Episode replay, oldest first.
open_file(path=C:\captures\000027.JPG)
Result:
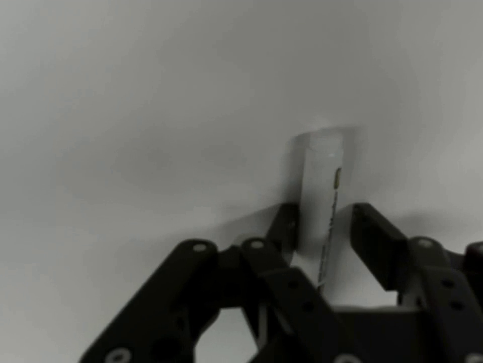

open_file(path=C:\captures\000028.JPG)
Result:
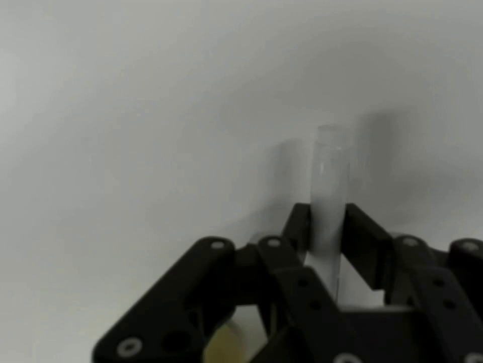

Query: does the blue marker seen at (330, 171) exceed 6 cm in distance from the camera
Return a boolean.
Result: True
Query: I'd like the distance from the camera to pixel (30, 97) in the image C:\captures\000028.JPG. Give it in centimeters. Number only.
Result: 18.2
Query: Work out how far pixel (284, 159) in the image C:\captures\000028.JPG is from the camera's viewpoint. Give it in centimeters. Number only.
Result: 18.1
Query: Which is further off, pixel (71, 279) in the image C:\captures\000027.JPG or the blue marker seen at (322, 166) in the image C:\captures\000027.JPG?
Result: pixel (71, 279) in the image C:\captures\000027.JPG
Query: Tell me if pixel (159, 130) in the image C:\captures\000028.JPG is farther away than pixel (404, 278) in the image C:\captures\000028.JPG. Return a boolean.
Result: True
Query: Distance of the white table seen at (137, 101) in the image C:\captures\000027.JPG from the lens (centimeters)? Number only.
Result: 14.5
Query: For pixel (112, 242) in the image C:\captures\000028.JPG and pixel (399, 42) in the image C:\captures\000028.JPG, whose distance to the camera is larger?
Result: pixel (112, 242) in the image C:\captures\000028.JPG
